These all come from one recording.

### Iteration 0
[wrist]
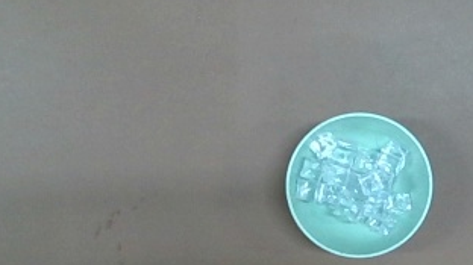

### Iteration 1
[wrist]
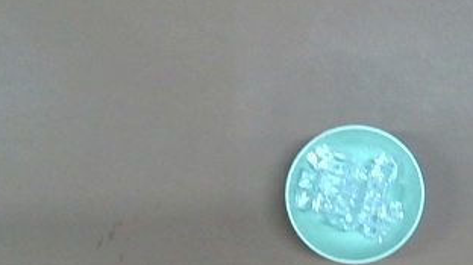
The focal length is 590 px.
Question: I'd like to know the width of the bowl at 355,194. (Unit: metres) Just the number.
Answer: 0.138

